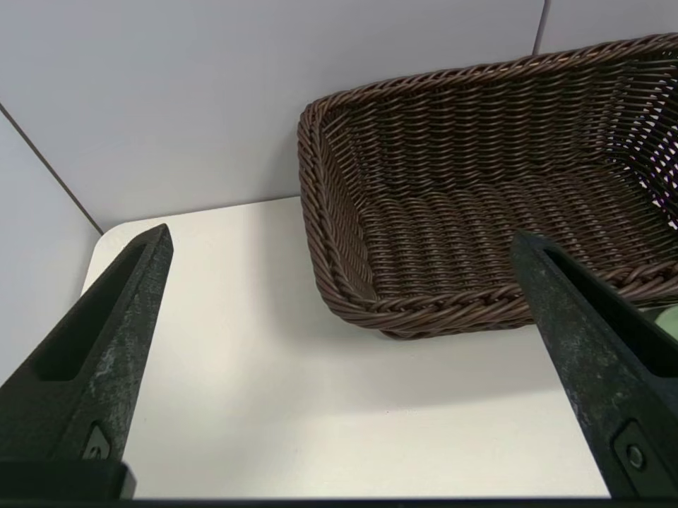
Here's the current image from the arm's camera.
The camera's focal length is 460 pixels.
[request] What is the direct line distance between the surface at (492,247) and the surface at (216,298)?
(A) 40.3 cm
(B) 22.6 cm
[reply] (B)
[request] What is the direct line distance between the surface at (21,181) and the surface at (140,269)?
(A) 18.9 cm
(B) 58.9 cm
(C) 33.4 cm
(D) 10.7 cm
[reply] (C)
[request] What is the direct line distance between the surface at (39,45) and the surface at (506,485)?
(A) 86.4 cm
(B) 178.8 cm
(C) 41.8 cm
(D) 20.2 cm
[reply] (C)
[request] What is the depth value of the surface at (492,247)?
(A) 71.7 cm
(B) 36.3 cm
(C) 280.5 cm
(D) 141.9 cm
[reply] (B)
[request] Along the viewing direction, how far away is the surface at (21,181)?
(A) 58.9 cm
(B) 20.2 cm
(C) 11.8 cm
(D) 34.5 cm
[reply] (D)
